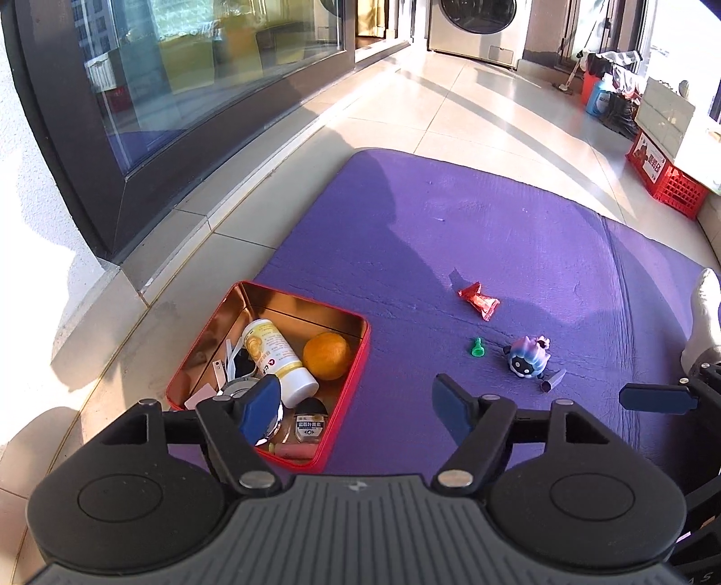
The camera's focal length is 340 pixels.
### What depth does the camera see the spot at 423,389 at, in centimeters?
39 cm from the camera.

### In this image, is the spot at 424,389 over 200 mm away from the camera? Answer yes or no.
Yes

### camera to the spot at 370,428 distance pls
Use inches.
I'd say 14 in.

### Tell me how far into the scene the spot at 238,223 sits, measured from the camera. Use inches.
I'd estimate 24 in.

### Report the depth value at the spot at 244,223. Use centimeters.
Around 61 cm.

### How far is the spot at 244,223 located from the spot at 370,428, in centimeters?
It's about 45 cm.

